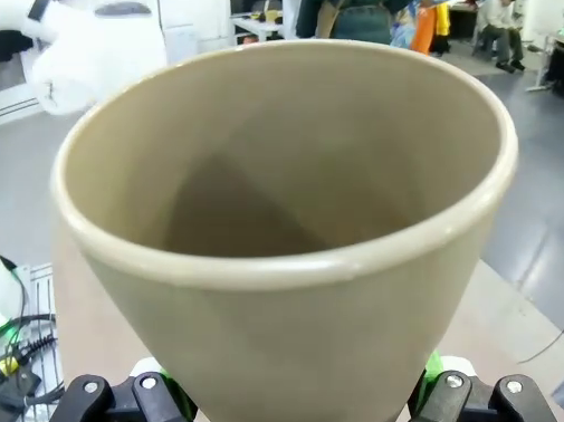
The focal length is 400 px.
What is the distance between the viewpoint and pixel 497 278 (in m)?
1.726

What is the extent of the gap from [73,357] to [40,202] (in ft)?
7.294

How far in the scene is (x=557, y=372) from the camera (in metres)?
1.279

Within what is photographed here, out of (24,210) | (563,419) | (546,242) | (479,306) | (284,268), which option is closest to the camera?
(284,268)

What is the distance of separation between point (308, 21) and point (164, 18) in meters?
2.308

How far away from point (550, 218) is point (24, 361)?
2.589 m

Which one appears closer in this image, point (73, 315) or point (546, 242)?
point (73, 315)

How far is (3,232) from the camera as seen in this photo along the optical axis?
209.7 centimetres

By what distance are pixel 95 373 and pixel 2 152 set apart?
330.2cm

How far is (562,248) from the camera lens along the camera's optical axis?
1871mm

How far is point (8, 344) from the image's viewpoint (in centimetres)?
66.2

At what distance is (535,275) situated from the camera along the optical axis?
1.736 m

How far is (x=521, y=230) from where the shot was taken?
2013 millimetres

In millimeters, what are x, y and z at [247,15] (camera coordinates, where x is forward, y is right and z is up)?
(3300, -322, 1733)

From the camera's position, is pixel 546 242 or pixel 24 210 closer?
pixel 546 242

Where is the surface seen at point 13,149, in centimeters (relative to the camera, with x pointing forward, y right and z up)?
(294.3, -232.2, 52.1)

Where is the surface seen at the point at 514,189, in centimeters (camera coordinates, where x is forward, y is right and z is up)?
(233.0, 150.4, 13.8)

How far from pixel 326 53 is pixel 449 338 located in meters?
0.551

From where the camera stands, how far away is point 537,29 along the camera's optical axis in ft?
15.551

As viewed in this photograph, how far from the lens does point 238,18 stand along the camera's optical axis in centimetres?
317.4

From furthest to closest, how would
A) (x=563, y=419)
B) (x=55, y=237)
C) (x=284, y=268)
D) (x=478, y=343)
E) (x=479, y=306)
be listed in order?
(x=479, y=306) > (x=55, y=237) > (x=478, y=343) > (x=563, y=419) > (x=284, y=268)

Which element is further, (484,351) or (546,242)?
(546,242)

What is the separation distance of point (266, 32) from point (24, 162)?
2.149 metres
